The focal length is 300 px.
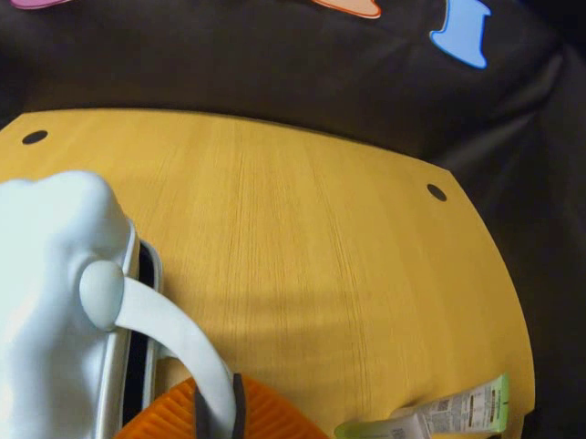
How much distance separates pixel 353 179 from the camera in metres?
0.53

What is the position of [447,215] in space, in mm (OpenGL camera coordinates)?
(332, 21, -564)

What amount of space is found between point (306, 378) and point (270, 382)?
0.04m

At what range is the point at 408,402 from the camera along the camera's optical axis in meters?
0.27

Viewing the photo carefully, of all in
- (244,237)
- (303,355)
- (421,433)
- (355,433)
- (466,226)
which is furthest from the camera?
(466,226)

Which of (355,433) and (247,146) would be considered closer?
(355,433)

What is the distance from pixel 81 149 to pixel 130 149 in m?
0.09

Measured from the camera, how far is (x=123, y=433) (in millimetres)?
61

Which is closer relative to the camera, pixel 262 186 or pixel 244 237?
pixel 244 237

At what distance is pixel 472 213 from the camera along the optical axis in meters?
0.63

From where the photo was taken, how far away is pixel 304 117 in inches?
23.81

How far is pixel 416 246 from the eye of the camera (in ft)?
1.50

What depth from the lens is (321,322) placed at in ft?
1.01

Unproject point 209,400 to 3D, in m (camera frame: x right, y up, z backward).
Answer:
(-0.032, -0.086, -0.097)

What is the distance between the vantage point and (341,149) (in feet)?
1.96

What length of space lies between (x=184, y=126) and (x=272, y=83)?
0.652ft

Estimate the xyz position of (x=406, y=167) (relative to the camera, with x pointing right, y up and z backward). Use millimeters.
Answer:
(273, 145, -647)

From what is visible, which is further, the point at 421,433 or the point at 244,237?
the point at 244,237

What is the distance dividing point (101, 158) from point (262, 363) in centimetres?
41.1

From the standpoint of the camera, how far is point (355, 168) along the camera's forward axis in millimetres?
560

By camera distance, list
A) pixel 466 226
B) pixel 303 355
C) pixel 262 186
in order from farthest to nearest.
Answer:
1. pixel 466 226
2. pixel 262 186
3. pixel 303 355

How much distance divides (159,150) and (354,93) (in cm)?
41.3

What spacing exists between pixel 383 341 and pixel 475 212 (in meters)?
0.51
